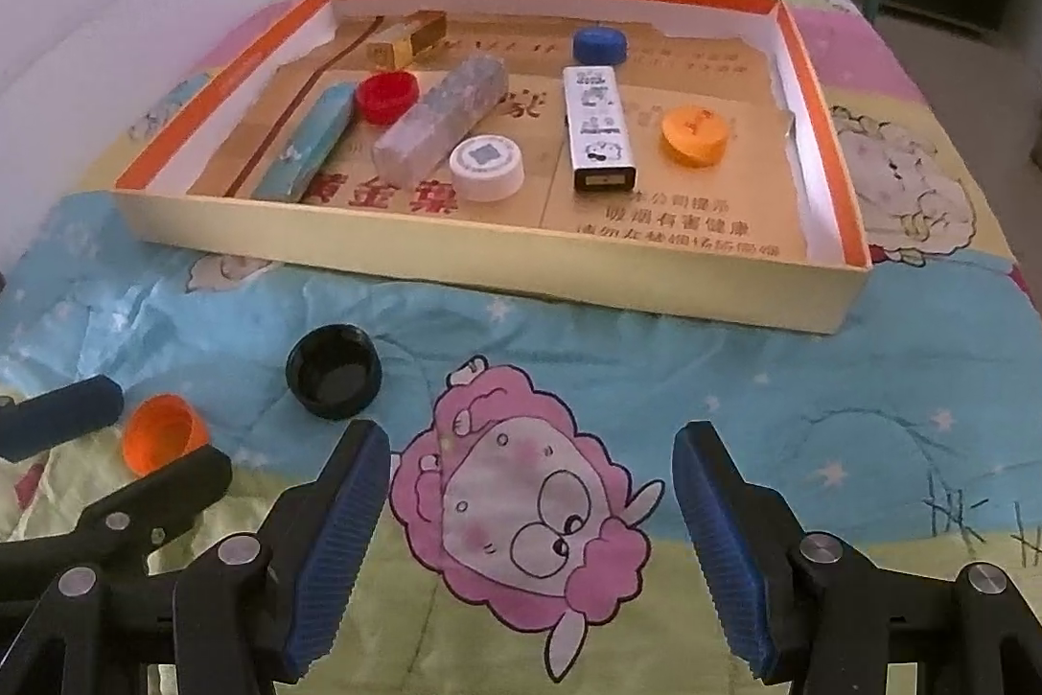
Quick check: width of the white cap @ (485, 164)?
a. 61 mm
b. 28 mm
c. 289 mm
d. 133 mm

b. 28 mm

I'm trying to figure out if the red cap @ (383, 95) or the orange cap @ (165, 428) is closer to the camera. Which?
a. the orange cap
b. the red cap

a. the orange cap

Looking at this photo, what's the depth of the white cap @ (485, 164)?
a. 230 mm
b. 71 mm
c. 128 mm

a. 230 mm

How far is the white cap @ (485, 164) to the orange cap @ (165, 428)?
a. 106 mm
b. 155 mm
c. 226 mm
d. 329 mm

b. 155 mm

